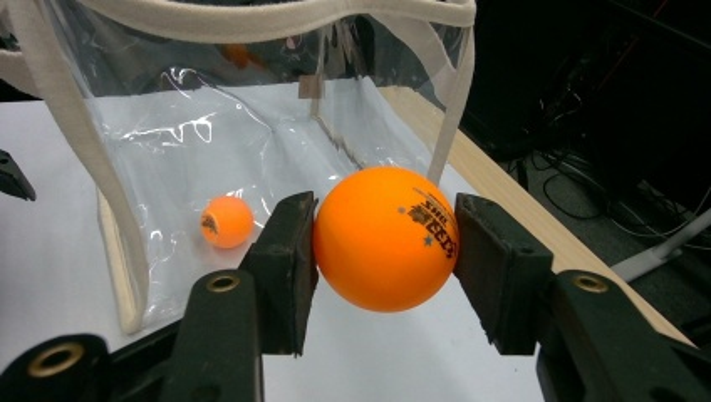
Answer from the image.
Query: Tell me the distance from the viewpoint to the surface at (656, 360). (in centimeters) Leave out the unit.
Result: 5.0
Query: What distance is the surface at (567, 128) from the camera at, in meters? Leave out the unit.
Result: 1.712
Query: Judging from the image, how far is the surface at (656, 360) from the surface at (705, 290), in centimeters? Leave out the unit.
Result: 177.9
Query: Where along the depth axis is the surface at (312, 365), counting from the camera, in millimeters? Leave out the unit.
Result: 241
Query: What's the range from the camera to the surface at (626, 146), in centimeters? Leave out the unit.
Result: 142.0
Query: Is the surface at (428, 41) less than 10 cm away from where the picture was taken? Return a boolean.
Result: False
